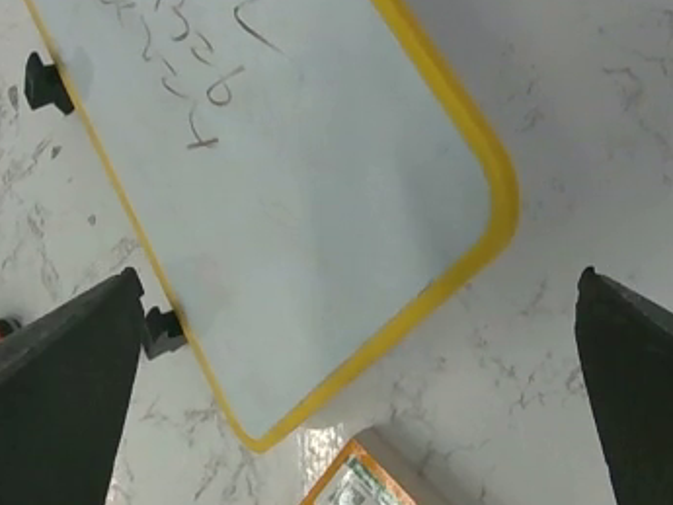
**Question:** Please report how much more distance separates the camera from the spot at [133, 238] than from the spot at [510, 264].
**Answer:** ~3.2 inches

**Question:** Please report how much more distance separates the camera from the spot at [79, 84] than from the spot at [330, 197].
**Answer:** ~5.8 inches

**Question:** Please report how much more distance separates the camera from the spot at [519, 396] than from the spot at [654, 431].
**Answer:** ~8.2 inches

